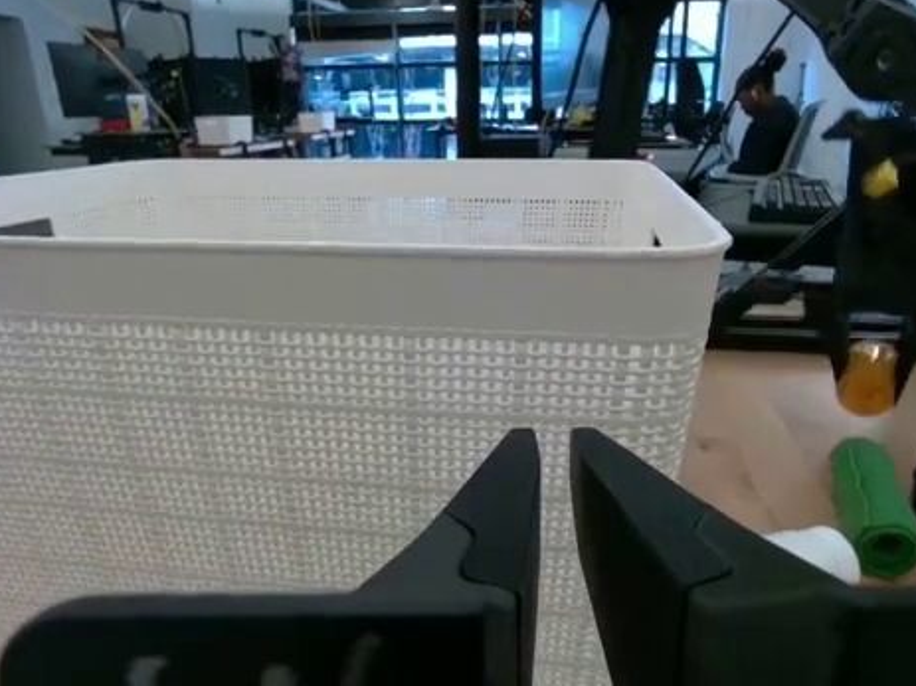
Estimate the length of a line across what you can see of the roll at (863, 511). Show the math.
Physical span ~ 3.9 cm
Edges: (842, 522), (903, 494)
Span in the image = sqrt((903 - 842)**2 + (522 - 494)**2) = 67 px
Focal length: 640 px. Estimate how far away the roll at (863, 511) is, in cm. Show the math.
Depth = focal length * physical span / span in the image = 640 * 3.9 / 67 = 37.3 cm
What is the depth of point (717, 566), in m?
0.061
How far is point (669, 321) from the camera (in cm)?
16.3
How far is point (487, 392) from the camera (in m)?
0.176
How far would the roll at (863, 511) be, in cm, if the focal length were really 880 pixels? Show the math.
Depth = focal length * physical span / span in the image = 880 * 3.9 / 67 = 51.2 cm
